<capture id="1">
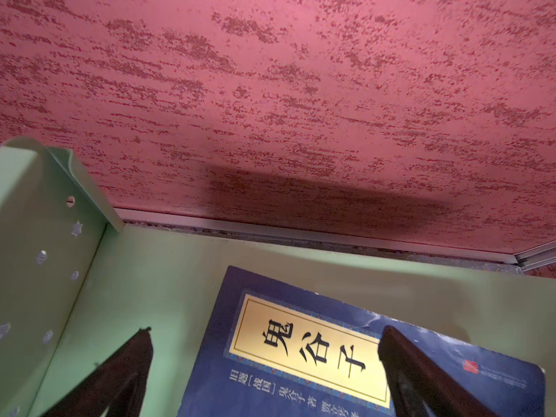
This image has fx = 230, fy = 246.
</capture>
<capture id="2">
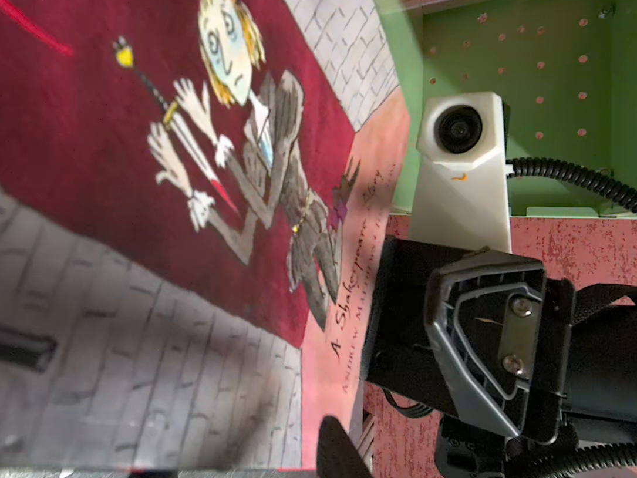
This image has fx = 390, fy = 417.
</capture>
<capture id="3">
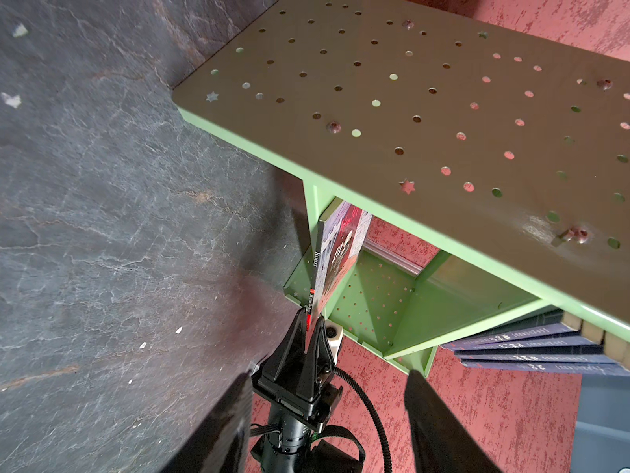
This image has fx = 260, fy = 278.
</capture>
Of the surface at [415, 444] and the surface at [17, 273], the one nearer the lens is the surface at [415, 444].
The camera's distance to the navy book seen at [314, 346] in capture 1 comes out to 5.3 in.
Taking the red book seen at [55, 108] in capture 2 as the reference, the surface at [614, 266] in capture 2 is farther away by 25.6 in.
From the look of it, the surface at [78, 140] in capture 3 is 6.5 in from the camera.
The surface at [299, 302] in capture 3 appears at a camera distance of 24.9 in.
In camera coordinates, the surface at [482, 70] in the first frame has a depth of 9.5 in.
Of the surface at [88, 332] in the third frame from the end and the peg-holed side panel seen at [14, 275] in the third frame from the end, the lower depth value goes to the peg-holed side panel seen at [14, 275] in the third frame from the end.
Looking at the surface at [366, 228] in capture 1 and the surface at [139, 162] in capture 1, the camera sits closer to the surface at [139, 162] in capture 1.
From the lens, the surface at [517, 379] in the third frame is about 33.7 in away.
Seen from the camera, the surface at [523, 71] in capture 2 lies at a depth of 15.6 in.
